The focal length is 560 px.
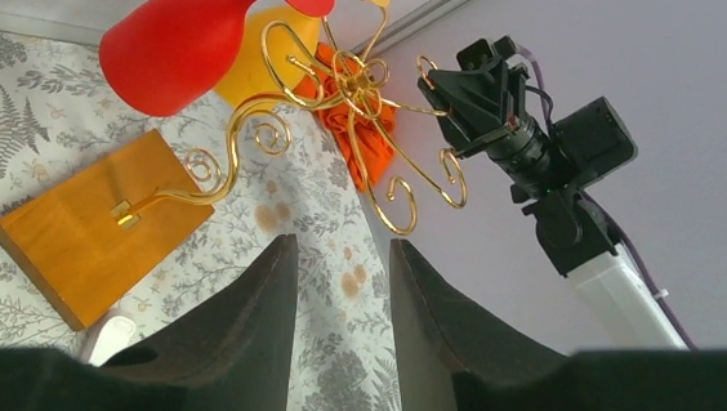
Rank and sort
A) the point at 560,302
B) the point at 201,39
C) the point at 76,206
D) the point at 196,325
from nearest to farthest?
1. the point at 196,325
2. the point at 201,39
3. the point at 76,206
4. the point at 560,302

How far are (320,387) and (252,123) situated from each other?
0.379 m

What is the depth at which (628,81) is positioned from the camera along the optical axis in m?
0.799

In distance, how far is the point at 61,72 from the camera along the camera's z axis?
0.578 metres

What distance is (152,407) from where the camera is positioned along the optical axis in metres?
0.045

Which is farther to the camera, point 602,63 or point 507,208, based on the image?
point 507,208

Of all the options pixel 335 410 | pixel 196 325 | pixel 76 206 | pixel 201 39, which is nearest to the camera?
pixel 196 325

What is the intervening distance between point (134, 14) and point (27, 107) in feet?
0.760

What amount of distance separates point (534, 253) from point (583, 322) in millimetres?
127

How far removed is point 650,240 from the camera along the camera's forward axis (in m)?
0.807

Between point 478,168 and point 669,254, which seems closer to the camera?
point 669,254

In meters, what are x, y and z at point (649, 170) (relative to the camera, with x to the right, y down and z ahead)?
(0.409, -0.051, 0.797)

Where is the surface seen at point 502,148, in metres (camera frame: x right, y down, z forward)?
(0.133, -0.055, 0.535)

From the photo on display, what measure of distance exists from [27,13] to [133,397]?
2.178 feet

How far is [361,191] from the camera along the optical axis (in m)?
0.986

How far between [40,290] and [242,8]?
314 mm

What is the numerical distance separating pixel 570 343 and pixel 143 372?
0.911m

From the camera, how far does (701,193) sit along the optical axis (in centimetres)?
76.7

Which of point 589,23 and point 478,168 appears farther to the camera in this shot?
point 478,168

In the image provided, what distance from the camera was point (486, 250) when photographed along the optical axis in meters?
0.938

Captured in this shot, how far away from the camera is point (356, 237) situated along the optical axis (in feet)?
3.018

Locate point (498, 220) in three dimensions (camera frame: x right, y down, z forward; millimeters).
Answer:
(222, 24, 925)

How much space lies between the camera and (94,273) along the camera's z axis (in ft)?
1.684
